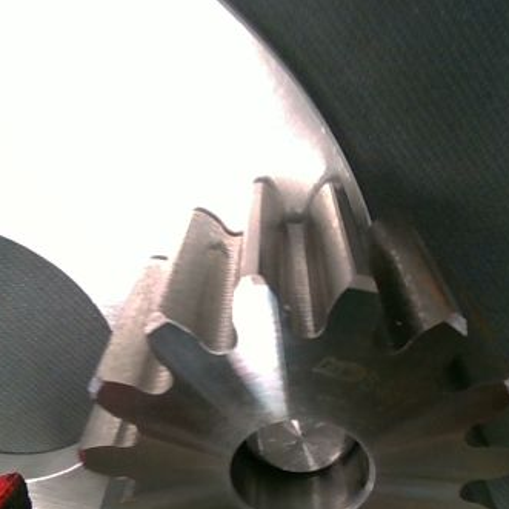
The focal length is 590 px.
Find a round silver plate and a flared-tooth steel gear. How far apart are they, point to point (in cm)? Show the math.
Round silver plate: pixel (62, 116), depth ≈ 7.7 cm
Flared-tooth steel gear: pixel (283, 419), depth ≈ 6.6 cm
Offset across the image ≈ 4.8 cm
Depth offset = 7.7 − 6.6 = 1.1 cm
Total distance = √(offset across the image² + depth offset²) = √(4.8² + 1.1²) = 4.9 cm
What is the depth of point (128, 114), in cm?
7.7
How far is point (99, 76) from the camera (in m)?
0.074
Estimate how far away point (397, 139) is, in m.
0.086
